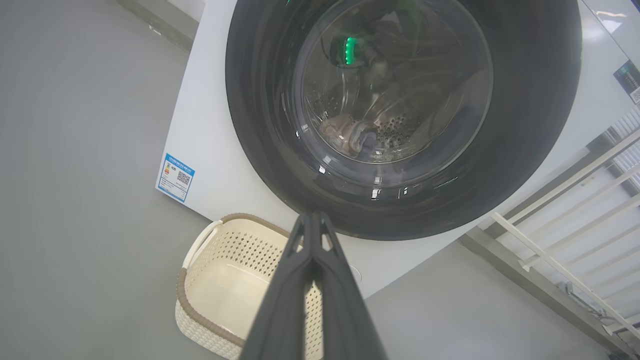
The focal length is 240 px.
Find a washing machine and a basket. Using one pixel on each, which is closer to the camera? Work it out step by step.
Washing machine: pixel (385, 113), depth: about 39.6 cm
Basket: pixel (234, 254), depth: about 56.2 cm
Comparison: 39.6 < 56.2
Answer: washing machine
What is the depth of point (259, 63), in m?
0.358
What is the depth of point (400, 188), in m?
0.430
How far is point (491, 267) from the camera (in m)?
1.513
